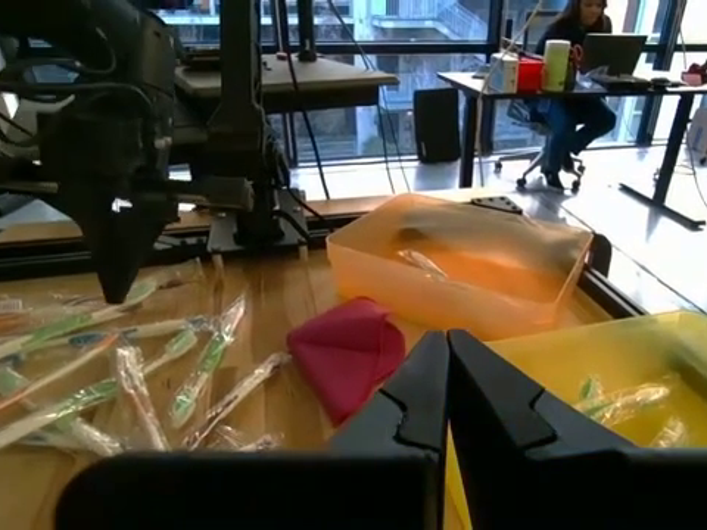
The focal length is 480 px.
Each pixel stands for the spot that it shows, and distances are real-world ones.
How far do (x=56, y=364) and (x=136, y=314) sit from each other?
0.089m

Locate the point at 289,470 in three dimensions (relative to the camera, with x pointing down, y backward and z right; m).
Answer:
(0.015, -0.035, -0.004)

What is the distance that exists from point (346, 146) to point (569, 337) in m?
3.613

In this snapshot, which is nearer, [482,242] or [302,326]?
[302,326]

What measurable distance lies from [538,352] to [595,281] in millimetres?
206

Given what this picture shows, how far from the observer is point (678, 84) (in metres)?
2.364

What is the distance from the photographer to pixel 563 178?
337.3cm

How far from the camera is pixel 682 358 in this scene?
38.2 cm

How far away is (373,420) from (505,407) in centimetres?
1.9

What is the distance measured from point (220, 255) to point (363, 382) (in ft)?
0.968

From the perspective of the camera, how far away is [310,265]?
2.002ft

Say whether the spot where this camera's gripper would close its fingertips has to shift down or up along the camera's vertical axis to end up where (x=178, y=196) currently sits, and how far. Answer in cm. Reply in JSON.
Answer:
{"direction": "up", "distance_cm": 6.8}

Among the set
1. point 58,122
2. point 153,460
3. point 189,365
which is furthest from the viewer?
point 189,365

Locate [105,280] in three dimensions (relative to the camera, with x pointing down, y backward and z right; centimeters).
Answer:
(1.1, -36.2, -17.7)

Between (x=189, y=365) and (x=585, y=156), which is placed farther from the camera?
(x=585, y=156)

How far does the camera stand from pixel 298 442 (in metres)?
0.362

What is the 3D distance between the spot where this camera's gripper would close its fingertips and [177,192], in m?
0.301

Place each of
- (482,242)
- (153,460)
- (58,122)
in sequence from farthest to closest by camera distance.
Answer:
(482,242) > (58,122) > (153,460)

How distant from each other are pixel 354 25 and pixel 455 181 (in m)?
1.348

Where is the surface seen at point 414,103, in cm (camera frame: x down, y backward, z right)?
(-122.1, -356.8, 46.8)

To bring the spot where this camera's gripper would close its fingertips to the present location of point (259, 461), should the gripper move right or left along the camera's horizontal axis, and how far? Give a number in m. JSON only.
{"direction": "left", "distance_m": 0.030}

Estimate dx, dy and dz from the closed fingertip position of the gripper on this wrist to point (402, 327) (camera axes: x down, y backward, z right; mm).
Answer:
(45, -375, 28)

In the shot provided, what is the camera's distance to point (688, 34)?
11.583 feet

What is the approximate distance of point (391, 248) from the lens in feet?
2.053

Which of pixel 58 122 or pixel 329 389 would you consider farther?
pixel 329 389

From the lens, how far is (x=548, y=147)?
10.770 ft

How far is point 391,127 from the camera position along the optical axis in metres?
3.789
